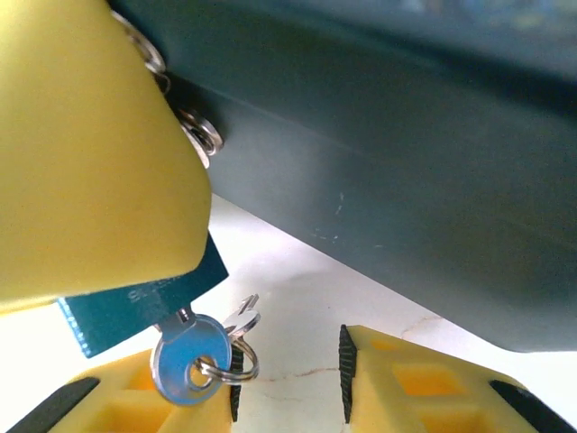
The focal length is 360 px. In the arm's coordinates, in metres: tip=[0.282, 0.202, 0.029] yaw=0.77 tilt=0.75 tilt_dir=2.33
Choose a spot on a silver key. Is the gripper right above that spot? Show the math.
Silver key: pixel (191, 337)
Where the gripper would land: (291, 339)
Offset right in the image ≈ -0.019 m
Offset up in the image ≈ 0.003 m
Image right, in the arm's axes = (cos(yaw), sin(yaw)) = (cos(0.77), sin(0.77)) = (0.718, 0.696)
Image up, in the arm's axes = (-sin(yaw), cos(yaw)) = (-0.696, 0.718)
Move = offset right * image right + offset up * image up = -0.019 * (0.718, 0.696) + 0.003 * (-0.696, 0.718) = (-0.016, -0.011) m
Goal = tip + move = (0.282, 0.202) + (-0.016, -0.011) = (0.266, 0.191) m
Distance to move = sqrt((-0.016)^2 + (-0.011)^2) = 0.019 m
Lined up (within 0.02 m)? 0.019 < 0.02, so yes
